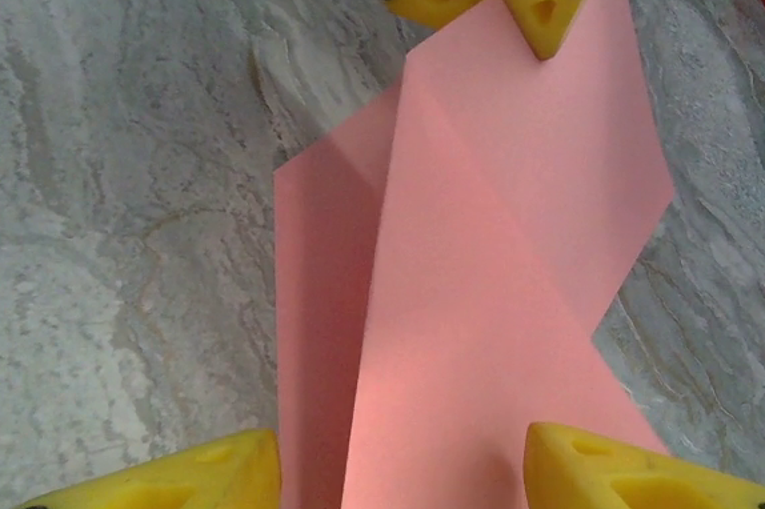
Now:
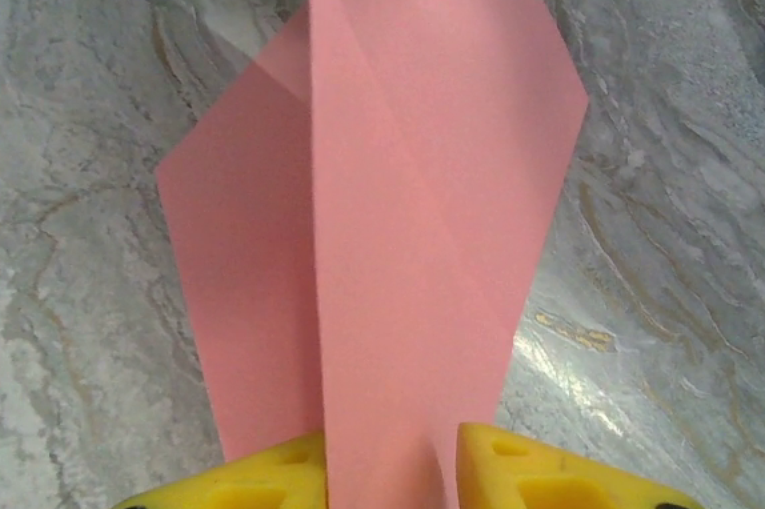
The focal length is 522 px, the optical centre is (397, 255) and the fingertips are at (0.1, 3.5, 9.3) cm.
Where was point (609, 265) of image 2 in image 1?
[630, 327]
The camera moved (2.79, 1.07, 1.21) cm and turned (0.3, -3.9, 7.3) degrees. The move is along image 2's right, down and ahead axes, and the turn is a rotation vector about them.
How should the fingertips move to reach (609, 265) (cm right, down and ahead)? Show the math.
Same point in image 1: (630, 327)
Lens distortion: small
Corrected for the turn = (630, 327) rotated by (-0.3, 3.9, -7.3) degrees = (682, 299)
Shift in x = 682 - 609 = 73 px
Pixels from centre = 682 - 397 = 285 px
Depth = (focal length * move right - pixels from centre * move ahead) / shift = (522 * 2.79 - 285 * 1.21) / 73 = (1456.38 - 344.85) / 73 = 1111.53 / 73 = 15.2 cm
Right of the camera = (x - centre x) * depth / focal length = (609 - 397) * 15.2 / 522 = 6.2 cm
Down from the camera = (y - centre y) * depth / focal length = (265 - 255) * 15.2 / 522 = 0.3 cm
From the fingertips = (right, down, depth) - fingertips = (6.2, 0.3, 15.2) - (0.1, 3.5, 9.3) = (6.1, -3.2, 5.9) cm
Would the fingertips close on that exact spot? no
